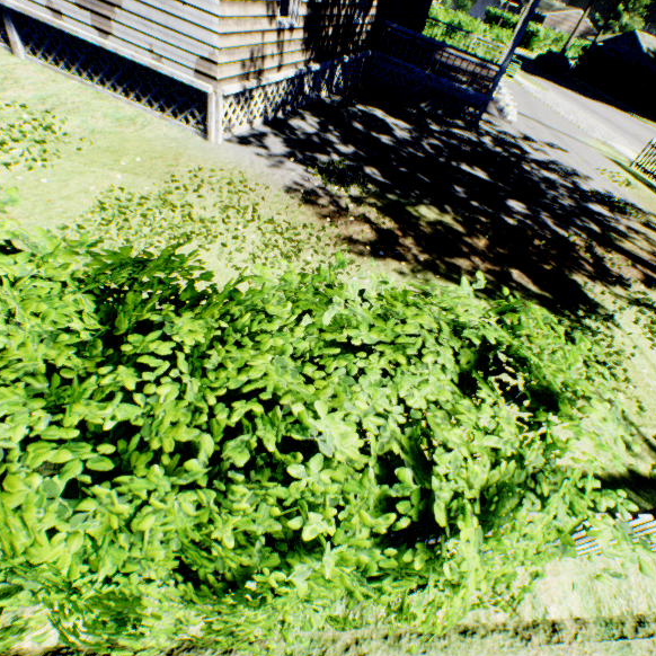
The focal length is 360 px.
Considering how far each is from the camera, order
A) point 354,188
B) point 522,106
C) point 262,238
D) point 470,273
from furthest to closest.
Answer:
1. point 522,106
2. point 354,188
3. point 470,273
4. point 262,238

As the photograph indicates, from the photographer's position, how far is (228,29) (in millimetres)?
6336

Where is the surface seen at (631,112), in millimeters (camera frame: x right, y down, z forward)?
(27182, -19345, 31153)

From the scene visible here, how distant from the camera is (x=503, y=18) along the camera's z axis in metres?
56.3

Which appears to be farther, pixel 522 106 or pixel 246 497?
pixel 522 106

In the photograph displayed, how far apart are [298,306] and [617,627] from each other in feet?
13.2

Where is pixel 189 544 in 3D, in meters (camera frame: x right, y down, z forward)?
(-0.52, 0.81, 1.39)

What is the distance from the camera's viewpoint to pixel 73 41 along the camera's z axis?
7.41 metres

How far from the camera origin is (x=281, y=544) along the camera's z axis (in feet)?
4.98

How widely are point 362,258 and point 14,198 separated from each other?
4.88m

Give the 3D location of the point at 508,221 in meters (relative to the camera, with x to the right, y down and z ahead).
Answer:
(4.44, -2.62, 8.67)

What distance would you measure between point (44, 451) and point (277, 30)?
9.45 metres

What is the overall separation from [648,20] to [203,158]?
4650 inches

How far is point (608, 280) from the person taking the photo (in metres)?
7.86

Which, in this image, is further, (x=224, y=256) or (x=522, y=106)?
(x=522, y=106)

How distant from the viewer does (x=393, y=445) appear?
1537mm

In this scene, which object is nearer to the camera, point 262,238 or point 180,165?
point 262,238

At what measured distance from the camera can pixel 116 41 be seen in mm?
6960

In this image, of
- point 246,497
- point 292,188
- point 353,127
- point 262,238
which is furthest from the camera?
point 353,127

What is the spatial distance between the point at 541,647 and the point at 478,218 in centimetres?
771

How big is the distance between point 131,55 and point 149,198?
360 centimetres

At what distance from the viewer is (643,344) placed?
647 centimetres

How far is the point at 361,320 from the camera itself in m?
2.02
